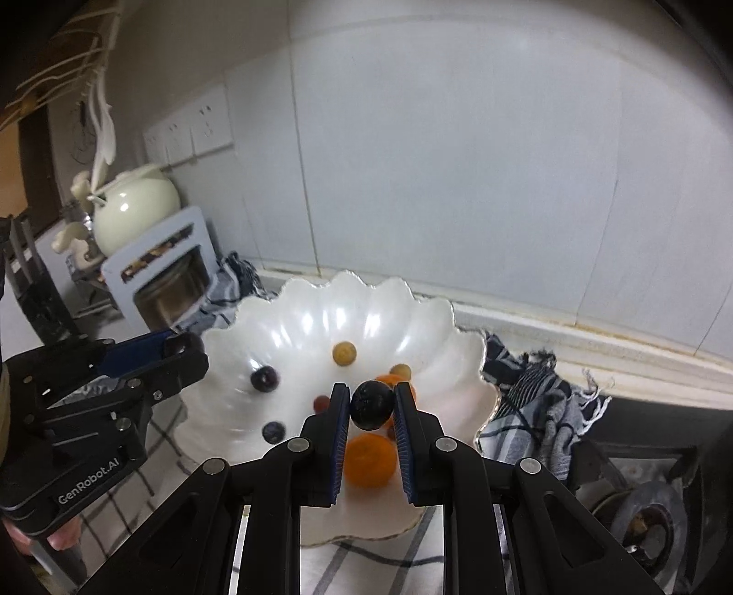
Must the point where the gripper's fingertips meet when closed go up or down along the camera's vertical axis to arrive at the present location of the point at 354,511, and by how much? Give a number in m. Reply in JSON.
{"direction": "down", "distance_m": 0.108}

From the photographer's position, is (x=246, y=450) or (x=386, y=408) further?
(x=246, y=450)

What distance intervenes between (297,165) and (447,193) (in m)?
0.175

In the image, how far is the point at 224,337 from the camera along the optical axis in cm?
27.8

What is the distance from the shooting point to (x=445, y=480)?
0.224 feet

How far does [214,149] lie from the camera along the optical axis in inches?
12.03

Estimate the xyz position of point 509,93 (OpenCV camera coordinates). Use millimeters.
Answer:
(121, -193, 166)

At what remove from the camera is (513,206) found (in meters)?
0.234

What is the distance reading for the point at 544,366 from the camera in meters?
0.258

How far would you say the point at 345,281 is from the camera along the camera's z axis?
332 mm

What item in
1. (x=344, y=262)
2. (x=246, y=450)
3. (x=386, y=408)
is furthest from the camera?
(x=344, y=262)

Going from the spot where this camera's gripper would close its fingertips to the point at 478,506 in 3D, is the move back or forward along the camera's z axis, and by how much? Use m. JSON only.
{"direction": "back", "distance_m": 0.077}

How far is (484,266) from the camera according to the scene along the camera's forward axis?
28.8 centimetres

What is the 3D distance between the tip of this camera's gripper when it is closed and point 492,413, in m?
0.111

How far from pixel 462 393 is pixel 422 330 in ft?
0.289

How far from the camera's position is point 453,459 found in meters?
0.070

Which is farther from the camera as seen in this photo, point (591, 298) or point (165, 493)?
point (591, 298)

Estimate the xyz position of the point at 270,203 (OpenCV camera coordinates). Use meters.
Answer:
(-0.133, -0.148, 0.338)

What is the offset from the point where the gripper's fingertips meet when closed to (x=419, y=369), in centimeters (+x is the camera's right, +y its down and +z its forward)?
(5.0, 2.1, 16.1)

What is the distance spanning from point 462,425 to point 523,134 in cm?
26.1

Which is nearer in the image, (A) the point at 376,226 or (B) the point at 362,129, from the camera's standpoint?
(B) the point at 362,129

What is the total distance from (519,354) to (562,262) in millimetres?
121

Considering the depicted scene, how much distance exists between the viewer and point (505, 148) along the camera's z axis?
202mm

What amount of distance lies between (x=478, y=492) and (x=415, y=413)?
4.3 cm

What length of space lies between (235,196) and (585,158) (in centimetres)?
43.0

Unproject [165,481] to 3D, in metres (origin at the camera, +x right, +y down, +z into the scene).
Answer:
(-0.212, 0.173, 0.196)

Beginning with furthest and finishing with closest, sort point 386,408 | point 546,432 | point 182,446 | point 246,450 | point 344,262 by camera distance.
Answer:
1. point 344,262
2. point 246,450
3. point 546,432
4. point 182,446
5. point 386,408
